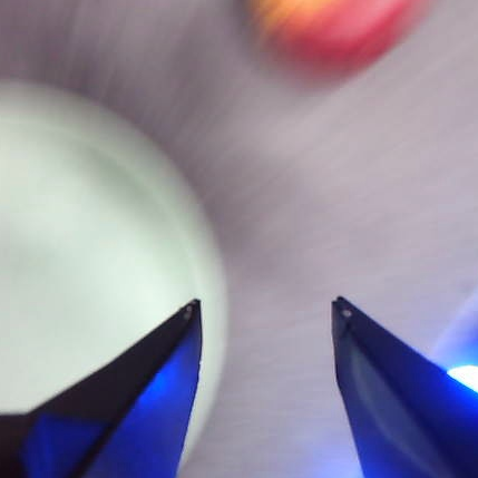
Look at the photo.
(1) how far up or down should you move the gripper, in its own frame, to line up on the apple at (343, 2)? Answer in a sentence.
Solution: The up/down move of the end effector in its own frame that lines it up with the apple at (343, 2) is 0.080m up.
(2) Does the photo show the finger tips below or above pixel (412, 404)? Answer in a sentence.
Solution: The finger tips appear above pixel (412, 404) in the photo.
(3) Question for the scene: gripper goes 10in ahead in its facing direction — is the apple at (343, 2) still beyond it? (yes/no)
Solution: No
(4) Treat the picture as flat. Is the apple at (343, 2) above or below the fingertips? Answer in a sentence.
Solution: In the picture, the apple at (343, 2) is above the fingertips.
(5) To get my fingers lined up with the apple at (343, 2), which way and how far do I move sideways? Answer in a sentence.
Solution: Measured sideways from the fingers, the position of the apple at (343, 2) is 0.032m right.
